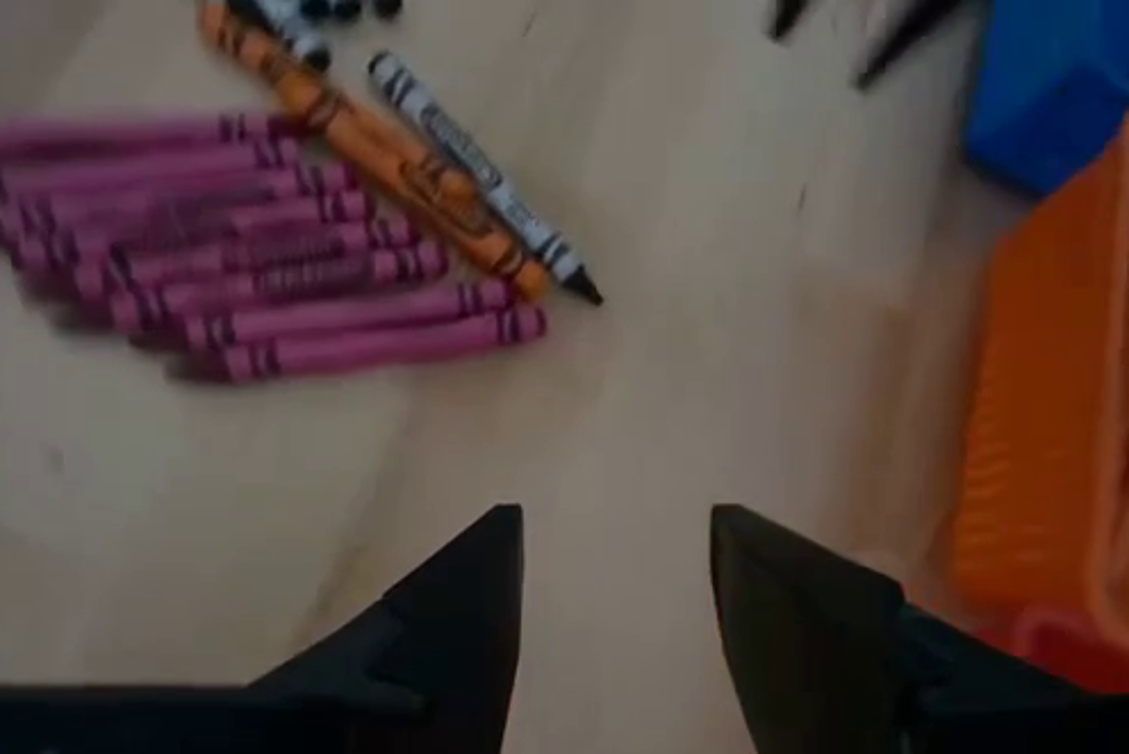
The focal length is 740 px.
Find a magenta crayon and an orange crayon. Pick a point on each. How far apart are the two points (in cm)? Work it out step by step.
Magenta crayon: at (287, 356), depth ≈ 17.7 cm
Orange crayon: at (413, 171), depth ≈ 19.3 cm
Offset in the image plane ≈ 5.6 cm
Depth offset = 19.3 − 17.7 = 1.6 cm
Distance = √(offset in the image plane² + depth offset²) = √(5.6² + 1.6²) = 5.8 cm
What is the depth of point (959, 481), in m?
0.234
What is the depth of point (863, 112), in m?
0.258
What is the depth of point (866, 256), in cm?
24.4
